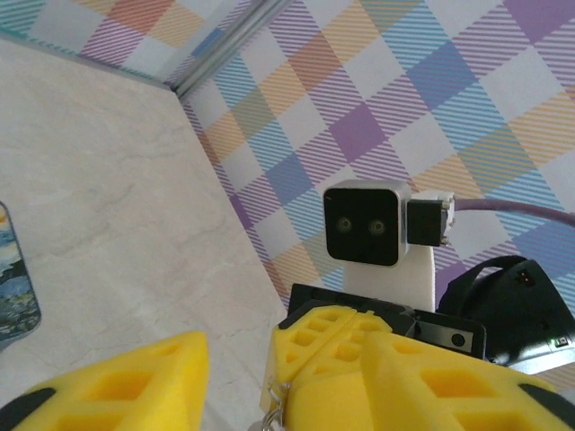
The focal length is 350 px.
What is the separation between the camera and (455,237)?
0.643 metres

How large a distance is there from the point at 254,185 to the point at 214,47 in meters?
0.326

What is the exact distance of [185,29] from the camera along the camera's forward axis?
0.716m

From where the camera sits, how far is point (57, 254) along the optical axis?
41.1 centimetres

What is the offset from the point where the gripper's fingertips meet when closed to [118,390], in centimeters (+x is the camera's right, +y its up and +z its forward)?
(-3.4, 0.0, -2.2)

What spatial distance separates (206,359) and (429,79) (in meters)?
0.683

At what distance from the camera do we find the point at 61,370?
1.168ft

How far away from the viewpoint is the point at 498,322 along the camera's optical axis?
211 mm

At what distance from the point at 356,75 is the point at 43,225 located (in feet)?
1.934

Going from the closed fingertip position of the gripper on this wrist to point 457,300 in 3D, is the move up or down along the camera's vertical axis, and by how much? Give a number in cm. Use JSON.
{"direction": "down", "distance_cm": 2.0}

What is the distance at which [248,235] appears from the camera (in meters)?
0.833

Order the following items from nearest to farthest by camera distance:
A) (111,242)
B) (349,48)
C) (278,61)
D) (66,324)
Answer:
(66,324) < (111,242) < (349,48) < (278,61)

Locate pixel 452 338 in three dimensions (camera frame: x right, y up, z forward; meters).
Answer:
(0.082, -0.058, 0.168)

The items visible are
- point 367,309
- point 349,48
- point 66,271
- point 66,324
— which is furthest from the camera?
point 349,48

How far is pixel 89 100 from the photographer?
580mm

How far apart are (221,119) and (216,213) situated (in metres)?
0.259

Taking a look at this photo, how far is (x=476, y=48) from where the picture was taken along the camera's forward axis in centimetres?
60.3

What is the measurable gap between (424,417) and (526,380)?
24mm

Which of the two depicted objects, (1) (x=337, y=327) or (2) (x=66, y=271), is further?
(2) (x=66, y=271)

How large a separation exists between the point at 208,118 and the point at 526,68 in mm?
644

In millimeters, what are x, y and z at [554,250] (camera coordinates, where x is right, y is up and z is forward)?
(453, -57, 580)

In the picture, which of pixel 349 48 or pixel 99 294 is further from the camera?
pixel 349 48

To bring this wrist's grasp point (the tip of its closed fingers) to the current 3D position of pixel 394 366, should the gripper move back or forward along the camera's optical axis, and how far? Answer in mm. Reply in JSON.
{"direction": "back", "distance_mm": 22}

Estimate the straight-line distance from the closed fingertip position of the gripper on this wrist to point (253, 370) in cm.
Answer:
52.6

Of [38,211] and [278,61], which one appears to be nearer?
[38,211]

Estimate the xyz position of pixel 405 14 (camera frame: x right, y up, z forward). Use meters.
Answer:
(0.228, 0.374, 0.647)

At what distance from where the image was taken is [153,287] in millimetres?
497
